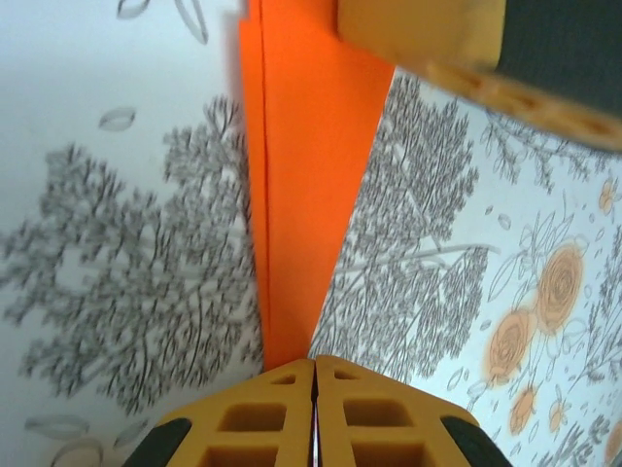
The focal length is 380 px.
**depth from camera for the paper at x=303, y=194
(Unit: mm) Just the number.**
85

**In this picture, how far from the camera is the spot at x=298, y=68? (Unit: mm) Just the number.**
79

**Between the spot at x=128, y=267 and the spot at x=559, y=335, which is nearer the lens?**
spot at x=128, y=267

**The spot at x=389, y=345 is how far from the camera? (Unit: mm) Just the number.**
110

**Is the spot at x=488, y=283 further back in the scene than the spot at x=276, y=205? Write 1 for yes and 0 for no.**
1

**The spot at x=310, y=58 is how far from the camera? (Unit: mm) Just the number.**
80

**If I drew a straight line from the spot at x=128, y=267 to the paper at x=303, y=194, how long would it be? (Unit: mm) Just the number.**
38

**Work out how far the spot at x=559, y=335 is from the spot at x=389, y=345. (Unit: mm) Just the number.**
113

